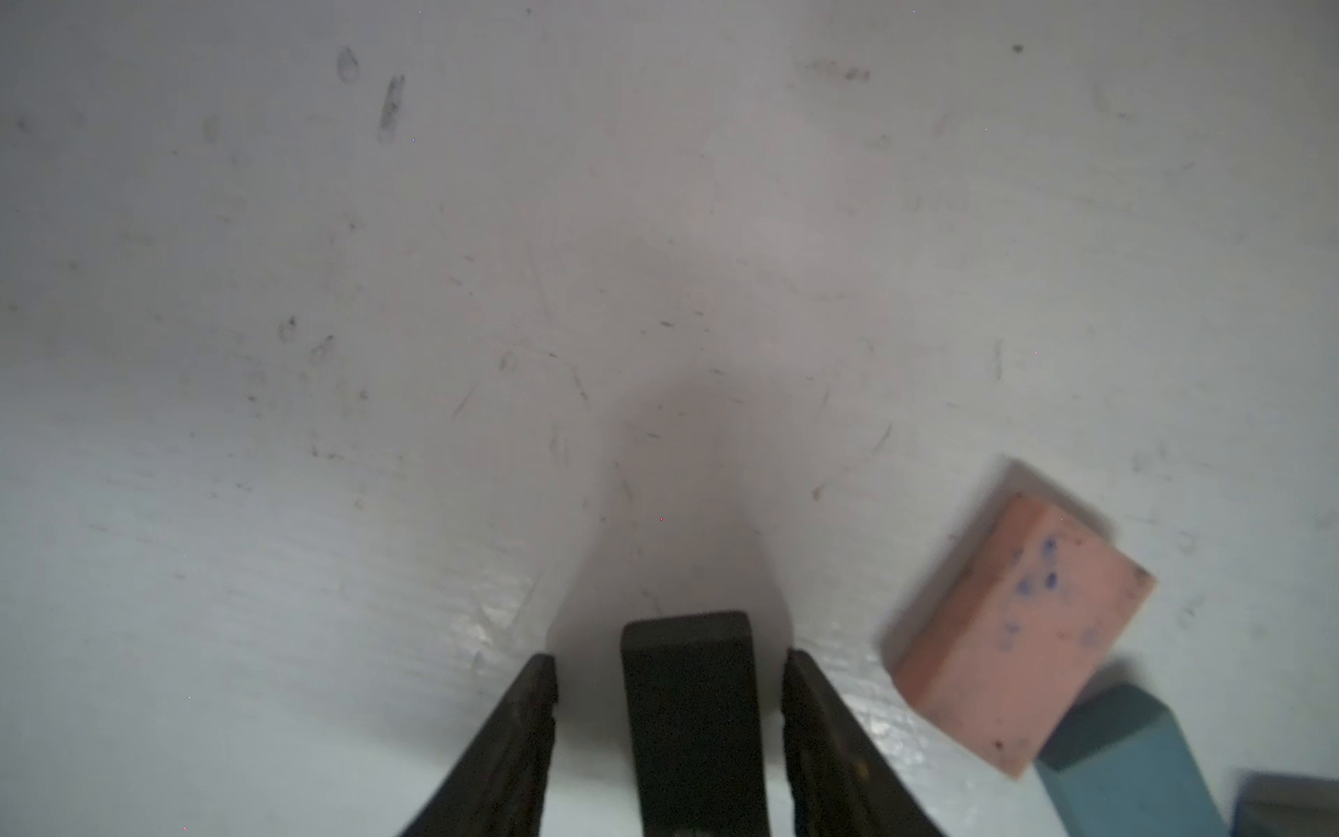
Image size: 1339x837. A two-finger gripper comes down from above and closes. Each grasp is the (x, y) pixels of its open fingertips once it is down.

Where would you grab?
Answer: [[849, 784], [1177, 449]]

